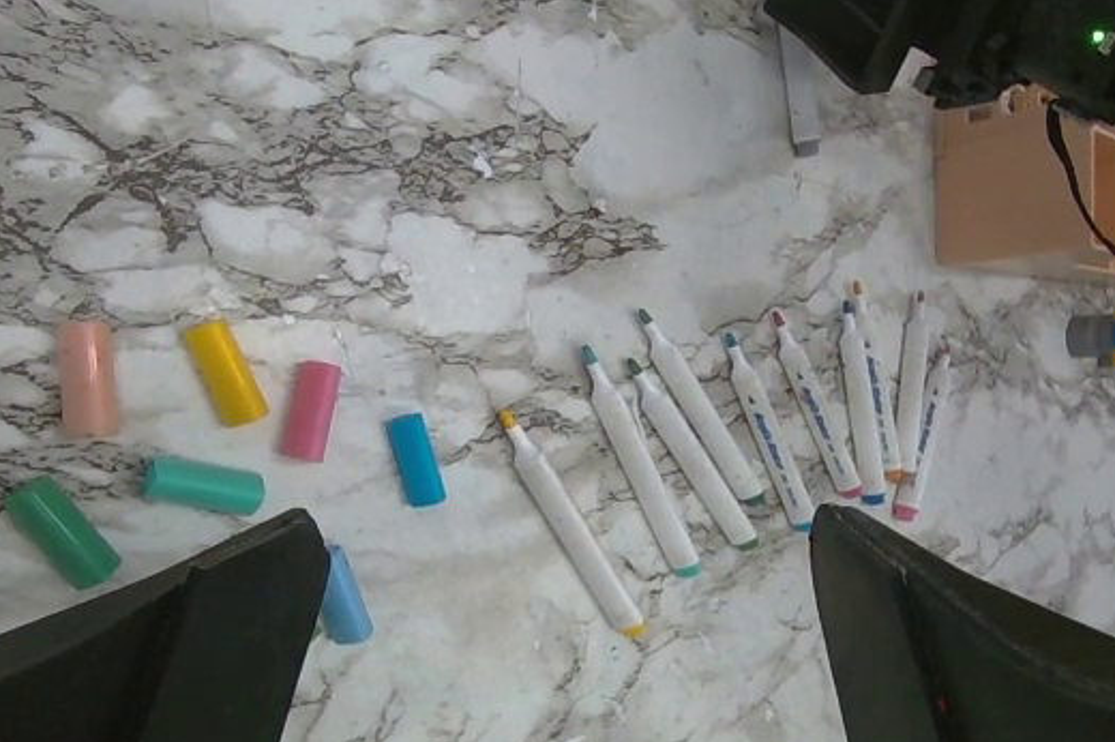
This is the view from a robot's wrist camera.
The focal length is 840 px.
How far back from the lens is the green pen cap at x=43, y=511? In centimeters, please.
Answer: 21.1
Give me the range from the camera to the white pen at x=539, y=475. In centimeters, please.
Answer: 31.0
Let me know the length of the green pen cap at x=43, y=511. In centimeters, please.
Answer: 3.1
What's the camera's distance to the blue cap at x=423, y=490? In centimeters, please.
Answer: 28.0
